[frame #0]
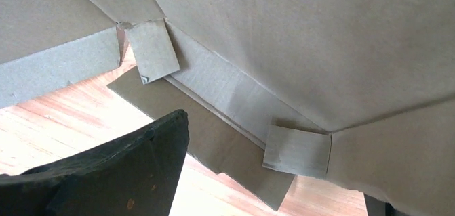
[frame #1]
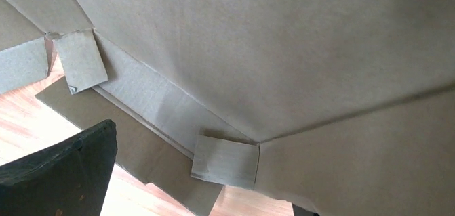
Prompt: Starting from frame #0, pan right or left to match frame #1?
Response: right

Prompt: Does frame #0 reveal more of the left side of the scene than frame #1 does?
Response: yes

